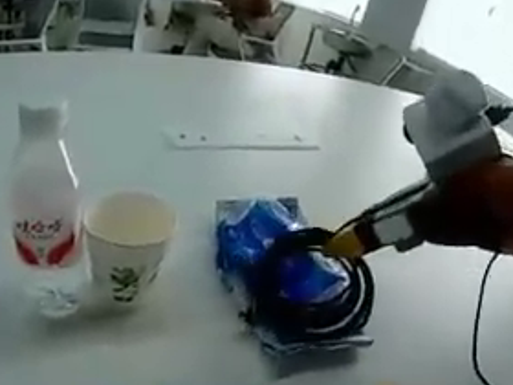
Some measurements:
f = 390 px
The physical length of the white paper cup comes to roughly 9.0 cm.
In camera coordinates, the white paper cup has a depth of 31.0 cm.
